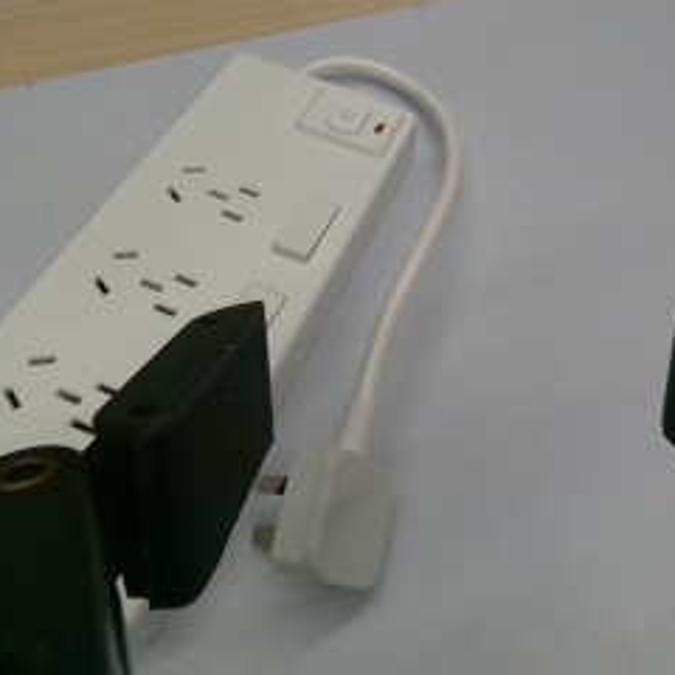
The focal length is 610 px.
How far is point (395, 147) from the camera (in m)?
0.248
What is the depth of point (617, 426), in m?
0.225
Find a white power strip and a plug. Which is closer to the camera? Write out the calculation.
White power strip: pixel (237, 220), depth ≈ 21.9 cm
Plug: pixel (324, 541), depth ≈ 16.1 cm
Comparison: 16.1 < 21.9
Closer: plug
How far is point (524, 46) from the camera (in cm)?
33.1
